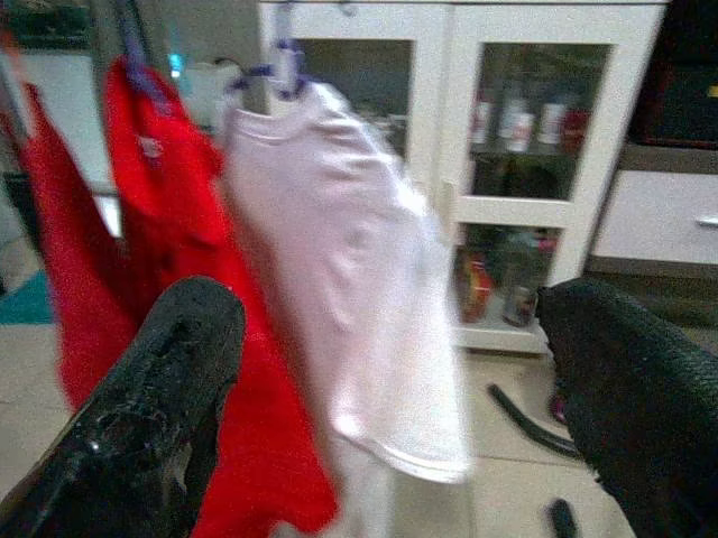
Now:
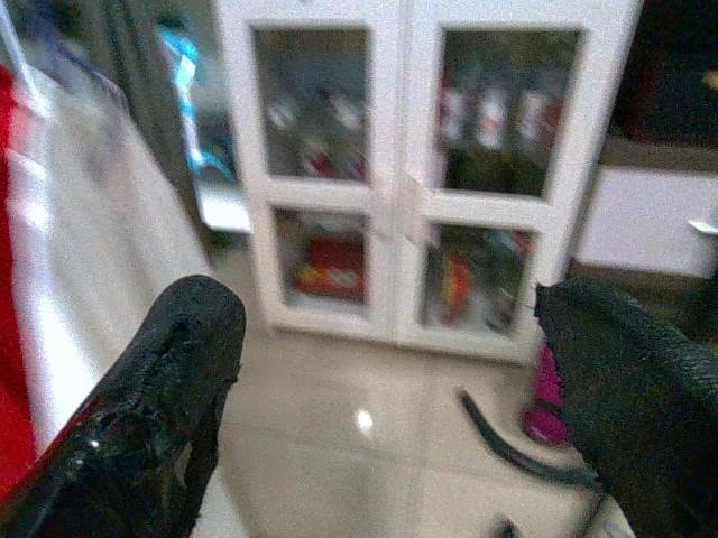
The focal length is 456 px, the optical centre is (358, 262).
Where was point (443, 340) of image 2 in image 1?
[468, 336]
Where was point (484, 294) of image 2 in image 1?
[505, 290]
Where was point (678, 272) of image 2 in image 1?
[684, 263]
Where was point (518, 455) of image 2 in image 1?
[552, 438]
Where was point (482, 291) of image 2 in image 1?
[504, 288]
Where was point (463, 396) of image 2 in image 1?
[493, 388]
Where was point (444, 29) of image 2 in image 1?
[483, 44]
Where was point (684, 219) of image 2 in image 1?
[691, 215]
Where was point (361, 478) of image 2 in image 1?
hidden
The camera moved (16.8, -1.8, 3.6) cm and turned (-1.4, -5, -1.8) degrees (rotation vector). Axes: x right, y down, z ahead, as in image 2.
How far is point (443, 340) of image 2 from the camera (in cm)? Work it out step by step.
Match in image 1: (468, 336)
Lens distortion: small
With the camera's turn undone = (468, 336) rotated by (1.4, 5, 1.8) degrees = (508, 330)
Shift in x = 508 − 443 = 65 px
Pixels from centre = 508 − 358 = 150 px
Depth = (focal length × move right − pixels from centre × move ahead) ÷ shift = (456 × 16.8 − 150 × 3.6) ÷ 65 = (7660.8 − 540) ÷ 65 = 7120.8 ÷ 65 = 109.6 cm
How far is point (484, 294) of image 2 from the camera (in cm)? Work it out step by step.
Match in image 1: (505, 290)
Lens distortion: small
With the camera's turn undone = (505, 290) rotated by (1.4, 5, 1.8) degrees = (549, 285)
Shift in x = 549 − 484 = 65 px
Pixels from centre = 549 − 358 = 191 px
Depth = (focal length × move right − pixels from centre × move ahead) ÷ shift = (456 × 16.8 − 191 × 3.6) ÷ 65 = (7660.8 − 687.6) ÷ 65 = 6973.2 ÷ 65 = 107.3 cm
